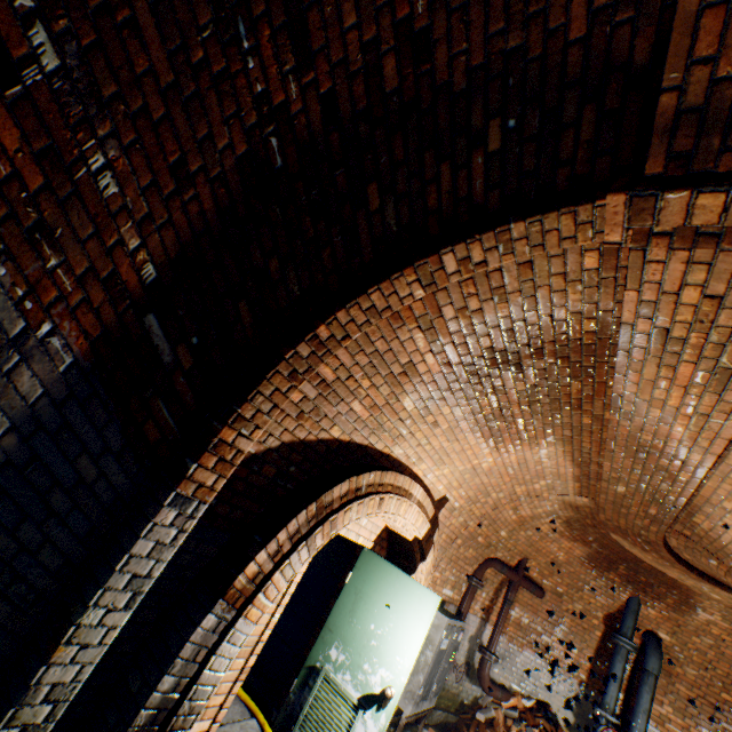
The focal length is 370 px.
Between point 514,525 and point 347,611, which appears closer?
point 347,611

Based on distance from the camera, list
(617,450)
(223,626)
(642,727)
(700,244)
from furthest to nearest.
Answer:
(642,727)
(617,450)
(223,626)
(700,244)

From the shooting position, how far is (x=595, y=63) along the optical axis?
5.79 feet

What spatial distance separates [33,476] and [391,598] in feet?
12.2

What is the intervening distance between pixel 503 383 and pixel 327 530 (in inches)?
81.2

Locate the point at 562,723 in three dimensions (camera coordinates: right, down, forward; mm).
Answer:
(3950, 7198, 7371)

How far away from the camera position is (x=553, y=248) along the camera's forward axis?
7.21 ft

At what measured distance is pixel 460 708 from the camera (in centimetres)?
706

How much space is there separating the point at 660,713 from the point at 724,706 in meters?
1.09

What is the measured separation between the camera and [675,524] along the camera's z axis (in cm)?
492

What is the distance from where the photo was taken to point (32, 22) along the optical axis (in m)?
1.39

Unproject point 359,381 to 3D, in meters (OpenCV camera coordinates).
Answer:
(-0.05, 0.13, 2.98)

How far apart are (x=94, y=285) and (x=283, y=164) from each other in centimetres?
115

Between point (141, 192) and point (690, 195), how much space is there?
258 centimetres

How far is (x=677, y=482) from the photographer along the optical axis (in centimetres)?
377

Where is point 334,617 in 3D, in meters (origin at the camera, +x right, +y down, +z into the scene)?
(-0.37, 2.94, 4.29)

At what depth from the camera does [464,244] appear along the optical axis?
86.7 inches

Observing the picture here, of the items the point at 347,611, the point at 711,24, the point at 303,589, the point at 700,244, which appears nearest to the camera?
the point at 711,24

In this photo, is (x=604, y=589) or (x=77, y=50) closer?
(x=77, y=50)

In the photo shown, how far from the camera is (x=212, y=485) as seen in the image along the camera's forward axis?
2.22 metres

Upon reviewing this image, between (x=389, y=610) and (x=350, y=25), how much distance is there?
4.98 m

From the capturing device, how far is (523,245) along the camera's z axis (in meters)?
2.20

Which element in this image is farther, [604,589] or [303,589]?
[604,589]
